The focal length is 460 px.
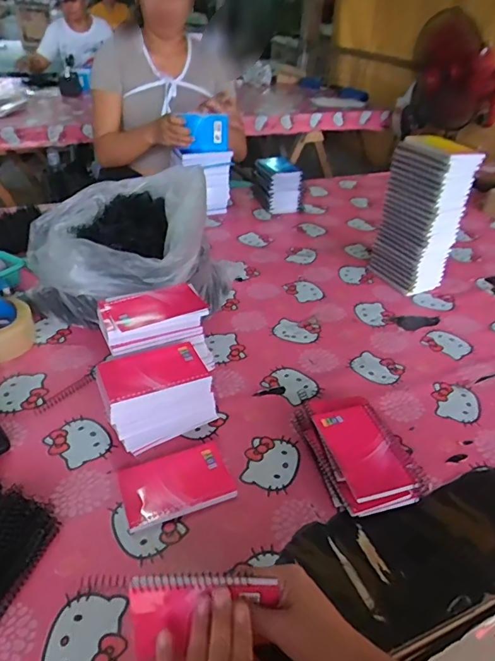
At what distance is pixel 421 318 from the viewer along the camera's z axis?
3.042ft

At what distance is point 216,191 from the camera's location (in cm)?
127.6

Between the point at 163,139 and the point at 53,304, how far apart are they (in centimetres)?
57.1

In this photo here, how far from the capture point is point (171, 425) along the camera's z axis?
625 mm

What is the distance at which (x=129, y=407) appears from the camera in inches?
22.12

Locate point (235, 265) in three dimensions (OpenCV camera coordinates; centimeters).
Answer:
(-2.6, -14.3, 101.4)

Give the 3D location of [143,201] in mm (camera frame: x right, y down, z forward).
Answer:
(-191, -236, 843)

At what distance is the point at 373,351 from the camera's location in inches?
32.62

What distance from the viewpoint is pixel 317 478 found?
0.59 metres

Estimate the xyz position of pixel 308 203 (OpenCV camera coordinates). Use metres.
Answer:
(0.181, -0.378, 1.373)

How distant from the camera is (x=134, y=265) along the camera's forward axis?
721 mm

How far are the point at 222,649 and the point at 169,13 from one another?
1376mm

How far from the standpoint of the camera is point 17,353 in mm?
769

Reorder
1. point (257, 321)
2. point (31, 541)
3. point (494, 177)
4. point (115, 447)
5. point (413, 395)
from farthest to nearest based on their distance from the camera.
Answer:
1. point (494, 177)
2. point (257, 321)
3. point (413, 395)
4. point (115, 447)
5. point (31, 541)

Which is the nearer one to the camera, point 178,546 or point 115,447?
point 178,546

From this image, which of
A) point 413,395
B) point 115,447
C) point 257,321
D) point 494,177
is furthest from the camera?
point 494,177

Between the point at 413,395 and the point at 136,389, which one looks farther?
the point at 413,395

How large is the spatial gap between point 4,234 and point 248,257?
577 mm

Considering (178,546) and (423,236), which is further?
(423,236)

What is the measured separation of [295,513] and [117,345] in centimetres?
31.8

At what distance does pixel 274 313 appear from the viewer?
0.91 m

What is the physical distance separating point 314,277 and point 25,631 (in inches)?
31.04

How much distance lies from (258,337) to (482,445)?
0.39 m
